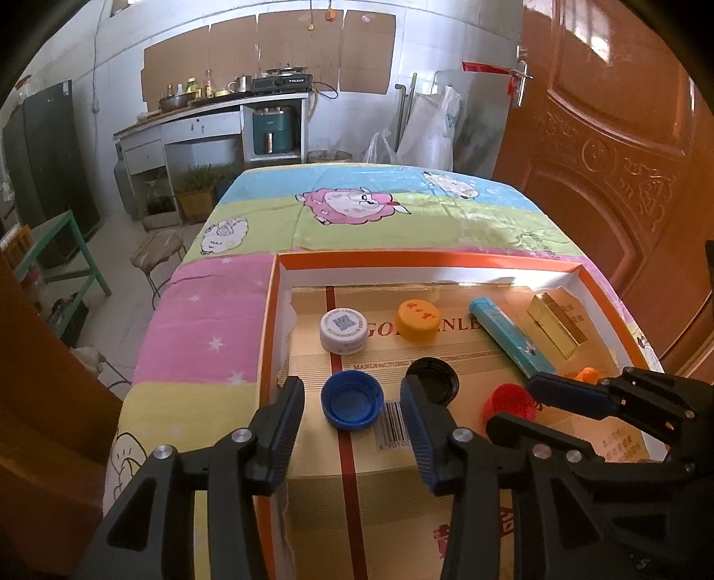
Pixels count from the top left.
Operator: Can I get the width of the upturned blue cap at <353, 405>, in inches? Just the number.
Robot: 1.2
Operator: open gripper how much for the white cap at <344, 330>, in inches? Just the number.
Robot: 1.1
Operator: Need depth of the upturned blue cap at <353, 405> from the camera. Report lengths in inches. Just the number.
Robot: 5.2
Operator: What's the distance to the yellow-orange cap at <418, 320> from the camera position, in inches? Just the number.
Robot: 6.8
Operator: From where the camera stands, is the cartoon-sheep cloth at <357, 210> or the white cap at <344, 330> closer?
Robot: white cap
